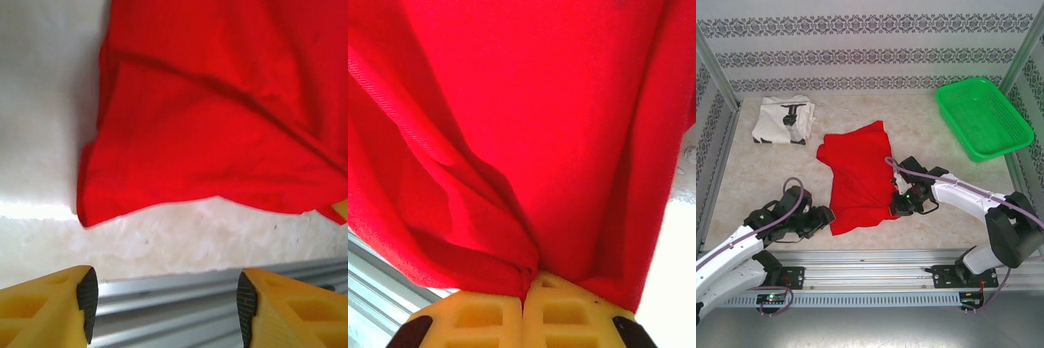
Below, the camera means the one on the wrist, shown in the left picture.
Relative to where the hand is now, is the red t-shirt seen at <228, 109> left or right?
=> right
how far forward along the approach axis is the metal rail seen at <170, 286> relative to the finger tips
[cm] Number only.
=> 10.1
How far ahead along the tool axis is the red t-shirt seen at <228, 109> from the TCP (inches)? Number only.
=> 4.6
